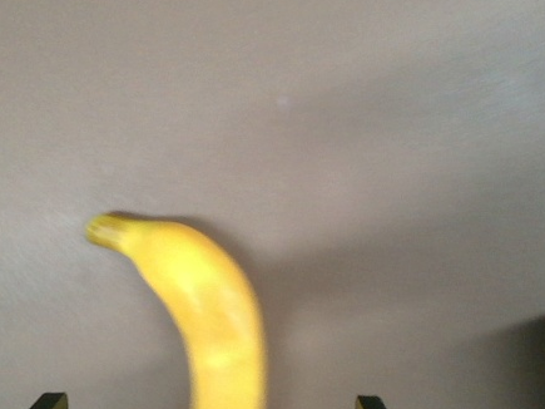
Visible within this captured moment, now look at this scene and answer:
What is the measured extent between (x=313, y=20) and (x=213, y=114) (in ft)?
0.220

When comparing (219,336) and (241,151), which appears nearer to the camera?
(219,336)

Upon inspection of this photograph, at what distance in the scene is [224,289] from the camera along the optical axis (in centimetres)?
21.8

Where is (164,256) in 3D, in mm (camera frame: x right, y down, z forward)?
(-50, 24, 222)

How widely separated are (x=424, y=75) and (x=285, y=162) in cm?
8.0

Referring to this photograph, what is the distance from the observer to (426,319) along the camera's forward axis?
0.256 metres

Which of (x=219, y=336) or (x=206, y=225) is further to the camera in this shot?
(x=206, y=225)

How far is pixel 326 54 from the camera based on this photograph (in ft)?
0.812

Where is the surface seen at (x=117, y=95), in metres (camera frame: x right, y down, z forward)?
(-0.079, -0.055, 0.247)

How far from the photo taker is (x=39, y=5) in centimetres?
24.3

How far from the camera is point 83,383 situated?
25.5 cm

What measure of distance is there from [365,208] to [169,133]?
4.21 inches

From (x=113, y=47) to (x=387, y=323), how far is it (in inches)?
7.87

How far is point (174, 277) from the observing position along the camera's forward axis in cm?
22.0

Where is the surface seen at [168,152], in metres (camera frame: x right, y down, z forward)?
(-0.054, -0.026, 0.249)

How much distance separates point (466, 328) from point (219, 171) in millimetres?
153

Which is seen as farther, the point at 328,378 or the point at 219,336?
the point at 328,378

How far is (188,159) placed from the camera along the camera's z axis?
0.818ft

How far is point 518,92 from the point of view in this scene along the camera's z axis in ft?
0.821

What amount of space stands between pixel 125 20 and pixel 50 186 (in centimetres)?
9.3

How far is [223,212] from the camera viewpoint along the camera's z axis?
0.824ft
